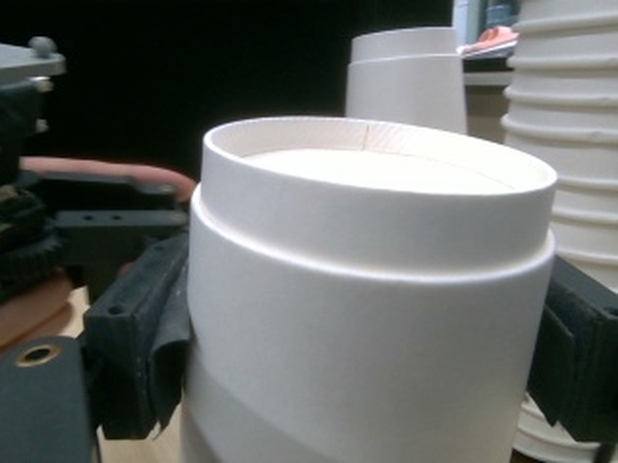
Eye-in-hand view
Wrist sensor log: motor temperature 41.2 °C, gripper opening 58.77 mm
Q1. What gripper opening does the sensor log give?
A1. 58.77 mm

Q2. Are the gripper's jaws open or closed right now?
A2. The jaws are apart, with one on each side of the white cup between them.

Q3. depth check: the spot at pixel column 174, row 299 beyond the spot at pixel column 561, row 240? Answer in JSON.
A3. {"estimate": false}

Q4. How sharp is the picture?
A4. The picture is a little soft and grainy, but the main shapes are clear.

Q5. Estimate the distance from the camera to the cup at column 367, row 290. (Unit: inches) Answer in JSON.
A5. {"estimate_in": 2.1}

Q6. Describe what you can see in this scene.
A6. An upside-down white paper cup sits between the dark jaws of a gripper. Behind it are another upside-down white cup and a tall stack of white cups on the right, against a mostly black background. Part of a person's hand shows at the left, near the gripper's mechanism.

